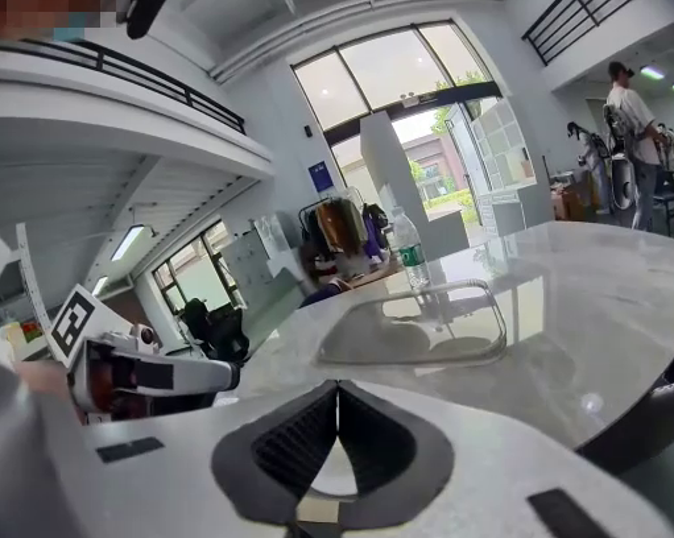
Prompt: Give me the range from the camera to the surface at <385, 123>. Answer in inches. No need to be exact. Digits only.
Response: 65

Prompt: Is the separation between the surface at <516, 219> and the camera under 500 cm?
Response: yes

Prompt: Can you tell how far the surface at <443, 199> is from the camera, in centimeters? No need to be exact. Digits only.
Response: 368

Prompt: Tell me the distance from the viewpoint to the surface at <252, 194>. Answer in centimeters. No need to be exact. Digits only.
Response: 343

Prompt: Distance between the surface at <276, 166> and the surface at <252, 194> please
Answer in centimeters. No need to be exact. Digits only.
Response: 67

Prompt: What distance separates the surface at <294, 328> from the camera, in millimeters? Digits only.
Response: 630

